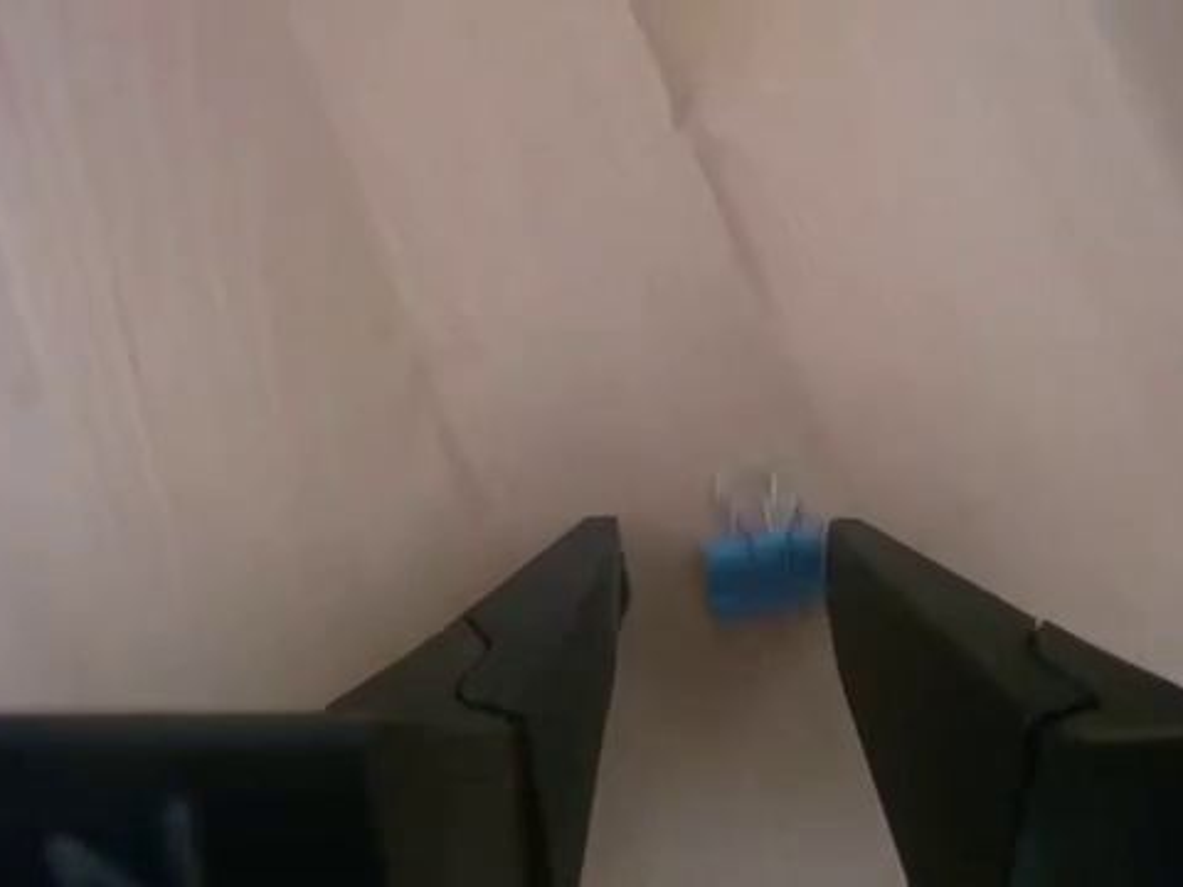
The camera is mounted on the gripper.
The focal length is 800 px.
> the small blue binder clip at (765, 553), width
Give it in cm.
1.6 cm
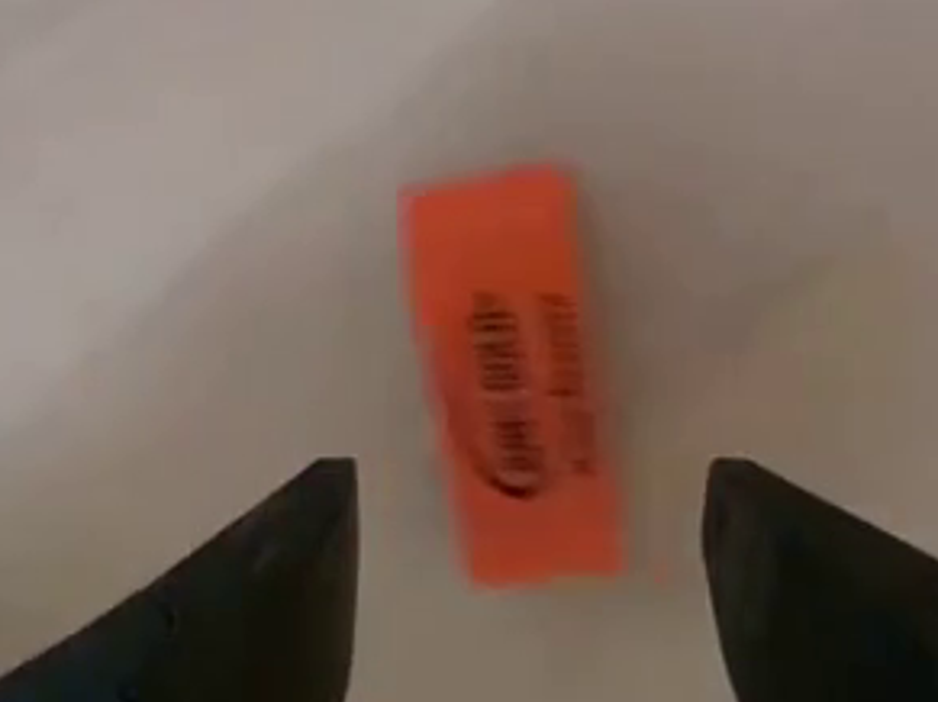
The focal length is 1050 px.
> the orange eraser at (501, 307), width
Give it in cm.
1.9 cm
